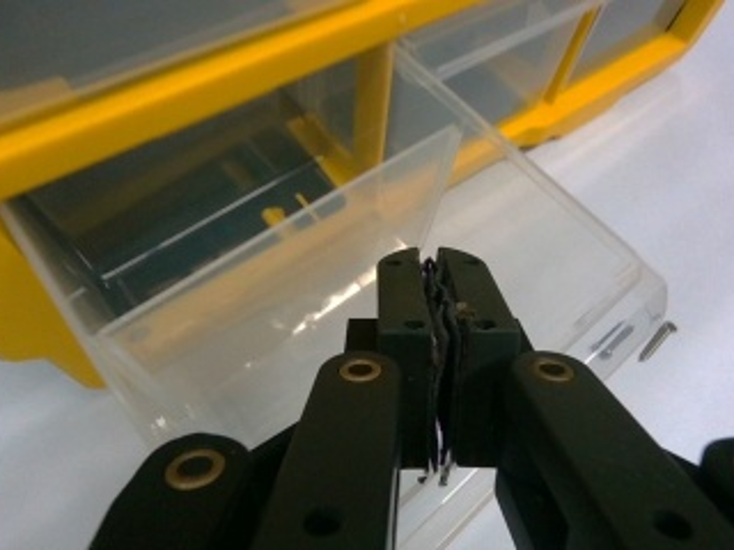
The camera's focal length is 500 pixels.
Relative to the spot at pixel (455, 418), the spot at pixel (684, 301) is further back by 16cm.
From where the picture was taken, the spot at pixel (35, 436) is about 19cm away.
Looking through the camera, the spot at pixel (680, 166) is about 28cm away.
The z-distance from the camera to the spot at pixel (705, 388) is 22cm.
Weighing the spot at pixel (120, 480) against the spot at pixel (478, 413) for camera distance, the nearer is the spot at pixel (478, 413).
